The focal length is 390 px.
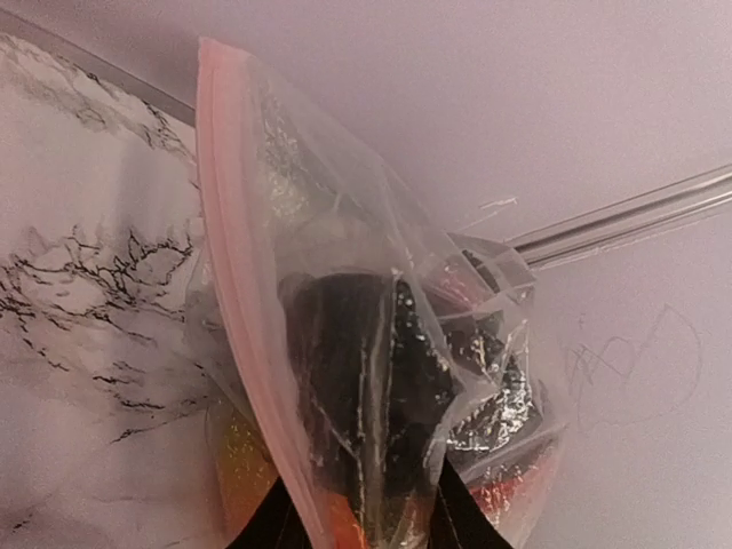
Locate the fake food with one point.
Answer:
[344, 379]

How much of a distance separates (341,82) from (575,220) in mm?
295

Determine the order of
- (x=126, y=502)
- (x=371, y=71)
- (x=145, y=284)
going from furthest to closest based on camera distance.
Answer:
(x=371, y=71), (x=145, y=284), (x=126, y=502)

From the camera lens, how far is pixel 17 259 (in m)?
0.098

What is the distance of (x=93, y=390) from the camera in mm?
111

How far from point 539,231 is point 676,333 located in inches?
7.39

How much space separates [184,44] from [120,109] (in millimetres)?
47

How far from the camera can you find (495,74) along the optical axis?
19.9 cm

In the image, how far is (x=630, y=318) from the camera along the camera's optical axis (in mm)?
343

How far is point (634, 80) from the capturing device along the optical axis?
0.193 meters

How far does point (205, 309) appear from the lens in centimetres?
16.1

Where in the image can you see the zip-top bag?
[344, 344]

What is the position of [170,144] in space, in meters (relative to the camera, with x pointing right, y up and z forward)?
(-0.088, 0.060, 0.166)

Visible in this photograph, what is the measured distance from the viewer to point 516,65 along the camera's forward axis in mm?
192

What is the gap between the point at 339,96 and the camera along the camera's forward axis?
0.210 m

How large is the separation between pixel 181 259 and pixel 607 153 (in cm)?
31.4

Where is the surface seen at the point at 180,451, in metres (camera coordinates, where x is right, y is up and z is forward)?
(-0.068, -0.069, 0.131)

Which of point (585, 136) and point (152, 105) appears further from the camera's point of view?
point (585, 136)

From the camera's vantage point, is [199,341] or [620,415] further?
[620,415]
